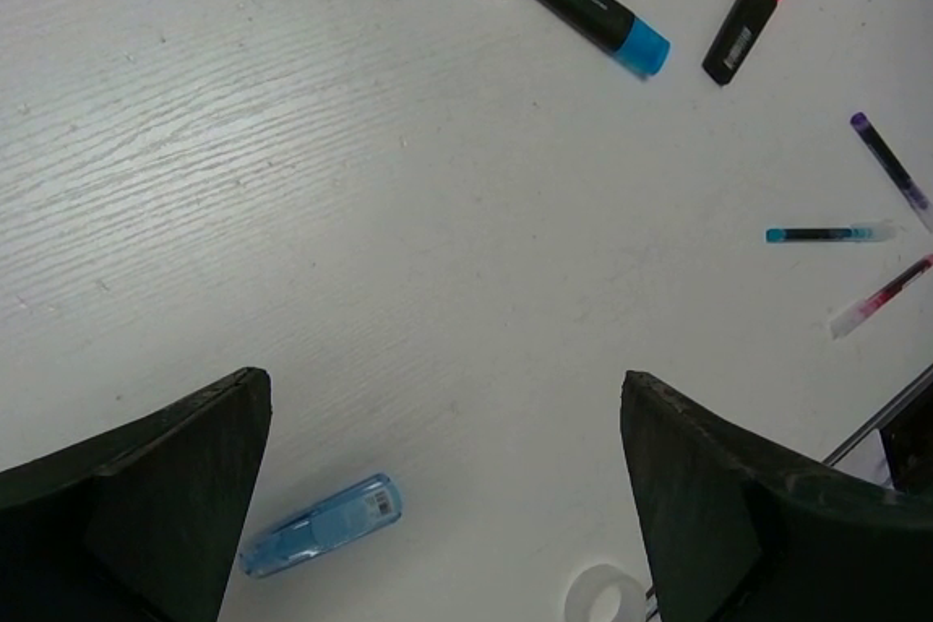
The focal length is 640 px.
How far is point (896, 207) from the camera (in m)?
0.536
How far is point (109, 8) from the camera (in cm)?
29.0
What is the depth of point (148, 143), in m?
0.299
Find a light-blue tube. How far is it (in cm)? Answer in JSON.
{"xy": [318, 525], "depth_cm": 32.6}
